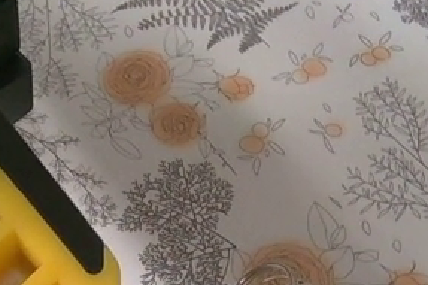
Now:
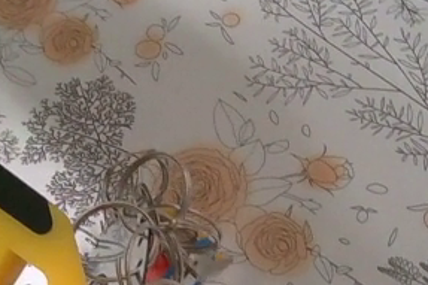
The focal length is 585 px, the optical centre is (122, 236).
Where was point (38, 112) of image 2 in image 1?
[139, 184]
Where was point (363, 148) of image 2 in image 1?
out of view
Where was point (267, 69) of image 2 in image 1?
[364, 181]
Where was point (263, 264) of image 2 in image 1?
out of view
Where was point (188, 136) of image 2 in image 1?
[282, 231]
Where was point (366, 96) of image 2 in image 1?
out of view
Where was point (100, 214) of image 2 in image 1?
out of view
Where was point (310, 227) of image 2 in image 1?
out of view
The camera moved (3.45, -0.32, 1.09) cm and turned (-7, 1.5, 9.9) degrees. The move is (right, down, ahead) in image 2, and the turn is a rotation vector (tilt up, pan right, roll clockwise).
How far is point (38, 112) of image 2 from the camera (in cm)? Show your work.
Match in image 1: (139, 184)
Lens distortion: small
Without the rotation = (139, 184) rotated by (7, -1.5, -9.9) degrees = (108, 110)
Parallax in x = 108 - 38 = 70 px
Pixels from centre = 108 - 122 = -14 px
Depth = (focal length * move right - pixels from centre * move ahead) / parallax = (585 * 3.45 - (-14) * 1.09) / 70 = (2018.25 - (-15.26)) / 70 = 2033.51 / 70 = 29.1 cm
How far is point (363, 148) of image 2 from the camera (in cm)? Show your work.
Match in image 1: out of view, so can't triangulate
Estimated depth ~ 25.2 cm
